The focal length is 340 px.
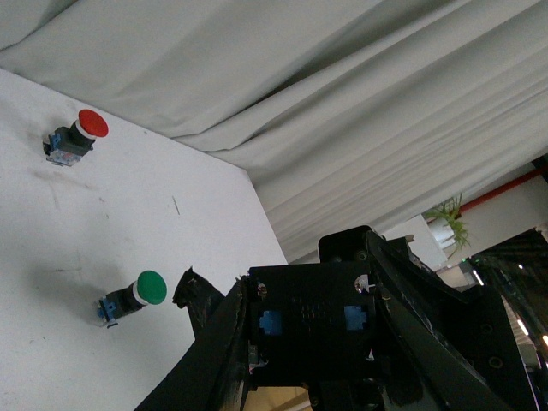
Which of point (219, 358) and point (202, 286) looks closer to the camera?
point (219, 358)

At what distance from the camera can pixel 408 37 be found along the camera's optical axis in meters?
0.644

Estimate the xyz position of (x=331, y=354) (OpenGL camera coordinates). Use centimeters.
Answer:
(1.4, -3.4, -8.1)

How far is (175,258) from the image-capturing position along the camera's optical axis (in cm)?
53.6

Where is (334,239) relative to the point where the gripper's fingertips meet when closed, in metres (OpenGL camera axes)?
(0.027, 0.004, -0.103)

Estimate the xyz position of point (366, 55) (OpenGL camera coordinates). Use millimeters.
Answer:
(169, 286, -626)

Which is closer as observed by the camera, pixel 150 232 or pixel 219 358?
pixel 219 358

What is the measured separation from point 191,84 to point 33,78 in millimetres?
216

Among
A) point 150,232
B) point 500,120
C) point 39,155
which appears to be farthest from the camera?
point 500,120

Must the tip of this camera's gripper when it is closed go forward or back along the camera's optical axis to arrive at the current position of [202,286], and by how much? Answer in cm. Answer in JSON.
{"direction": "forward", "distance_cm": 7.0}

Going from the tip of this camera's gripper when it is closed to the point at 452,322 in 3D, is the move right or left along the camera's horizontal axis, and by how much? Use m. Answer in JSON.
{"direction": "right", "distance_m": 0.081}

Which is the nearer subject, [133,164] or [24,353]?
[24,353]

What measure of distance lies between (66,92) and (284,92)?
14.62 inches

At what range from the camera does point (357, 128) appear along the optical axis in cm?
88.5

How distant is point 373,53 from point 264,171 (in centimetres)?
43.8

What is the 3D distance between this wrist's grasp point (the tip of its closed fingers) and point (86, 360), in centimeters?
33.2

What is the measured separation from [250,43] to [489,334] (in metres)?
0.500

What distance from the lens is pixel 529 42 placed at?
73.3 centimetres

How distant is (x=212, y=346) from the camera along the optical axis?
71 mm

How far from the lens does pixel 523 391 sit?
14.8 centimetres

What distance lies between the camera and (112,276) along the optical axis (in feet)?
1.360

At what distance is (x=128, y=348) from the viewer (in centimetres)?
38.3

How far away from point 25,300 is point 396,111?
0.818m

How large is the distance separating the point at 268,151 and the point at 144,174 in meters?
0.368

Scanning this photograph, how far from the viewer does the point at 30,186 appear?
14.93 inches

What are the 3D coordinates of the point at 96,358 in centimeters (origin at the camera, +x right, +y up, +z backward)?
(-18.2, -15.1, -34.6)

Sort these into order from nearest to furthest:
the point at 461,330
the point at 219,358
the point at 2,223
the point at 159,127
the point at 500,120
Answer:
1. the point at 219,358
2. the point at 461,330
3. the point at 2,223
4. the point at 159,127
5. the point at 500,120
